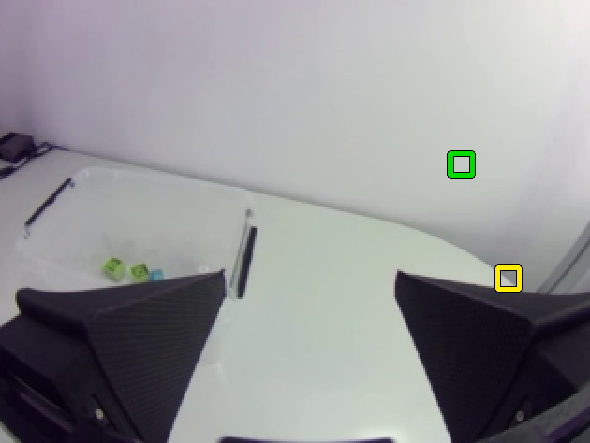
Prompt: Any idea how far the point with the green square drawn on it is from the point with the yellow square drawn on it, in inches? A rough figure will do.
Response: 20 inches

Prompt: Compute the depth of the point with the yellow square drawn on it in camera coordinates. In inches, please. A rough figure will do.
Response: 29 inches

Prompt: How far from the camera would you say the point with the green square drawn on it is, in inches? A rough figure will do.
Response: 22 inches

